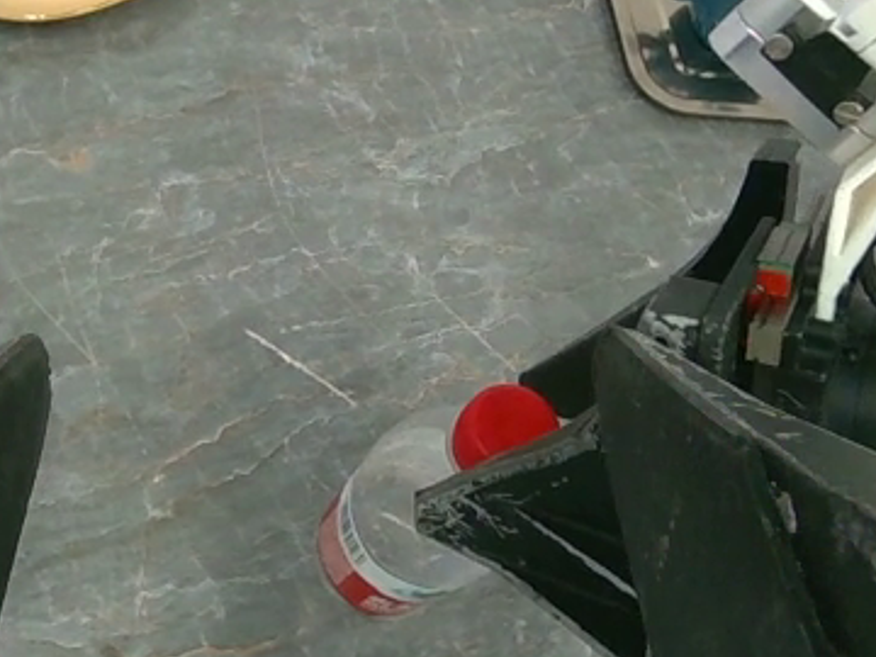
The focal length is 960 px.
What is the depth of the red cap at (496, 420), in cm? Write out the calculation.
Real span: about 3.2 cm
Edge pixels: (450, 440), (544, 400)
Span in the image = sqrt((544 - 450)^2 + (440 - 400)^2) = 102 px
Depth = focal length * real span / span in the image = 960 * 3.2 / 102 = 30.1 cm
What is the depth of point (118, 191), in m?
0.514
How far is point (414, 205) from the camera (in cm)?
54.2
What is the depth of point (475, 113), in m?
0.584
